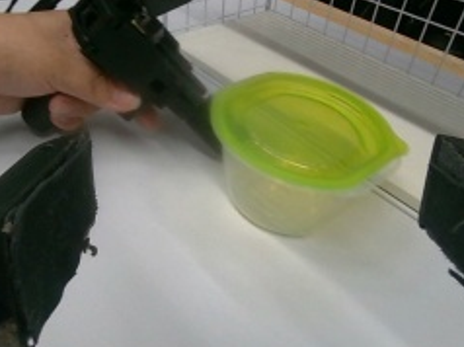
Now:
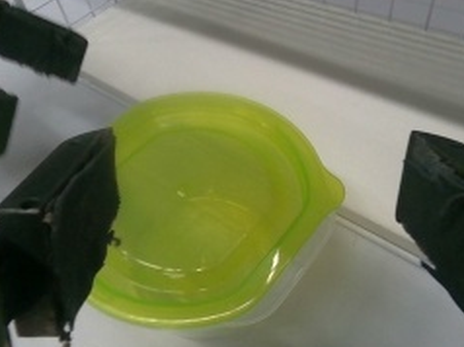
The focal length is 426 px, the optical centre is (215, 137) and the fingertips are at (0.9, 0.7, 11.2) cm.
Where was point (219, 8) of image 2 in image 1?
[302, 45]
